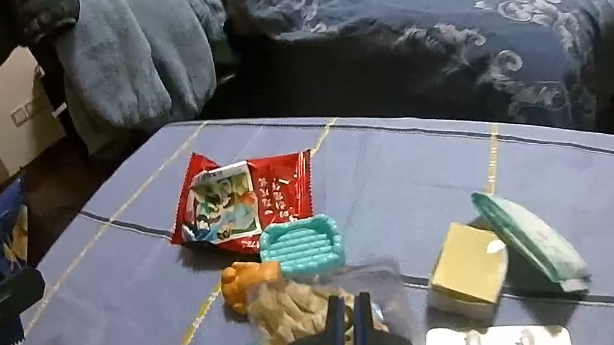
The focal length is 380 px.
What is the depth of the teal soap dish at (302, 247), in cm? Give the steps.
Physical size ≈ 5.3 cm
Edge pixels: (260, 258), (342, 239)
Size in the image = √((342 − 260)² + (258 − 239)²) = 84 px
Distance = focal length × physical size / size in the image = 380 × 5.3 / 84 = 24.0 cm
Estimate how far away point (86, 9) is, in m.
0.464
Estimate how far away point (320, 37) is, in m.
0.548
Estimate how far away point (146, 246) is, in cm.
27.8
